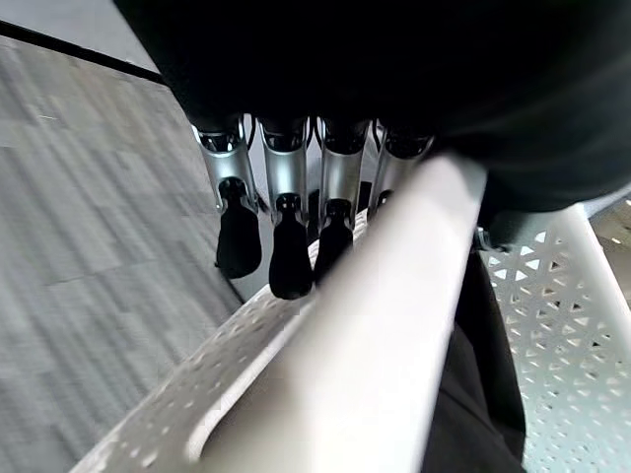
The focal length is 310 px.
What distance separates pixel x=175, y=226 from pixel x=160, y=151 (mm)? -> 382
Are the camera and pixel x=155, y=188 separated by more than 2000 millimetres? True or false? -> false
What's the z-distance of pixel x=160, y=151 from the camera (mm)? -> 1199
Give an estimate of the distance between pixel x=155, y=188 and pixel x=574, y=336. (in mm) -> 1174
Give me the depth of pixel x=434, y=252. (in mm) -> 66
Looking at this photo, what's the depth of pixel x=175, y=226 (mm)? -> 1022
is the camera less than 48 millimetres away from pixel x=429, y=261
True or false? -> false
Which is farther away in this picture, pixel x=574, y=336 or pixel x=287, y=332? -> pixel x=574, y=336
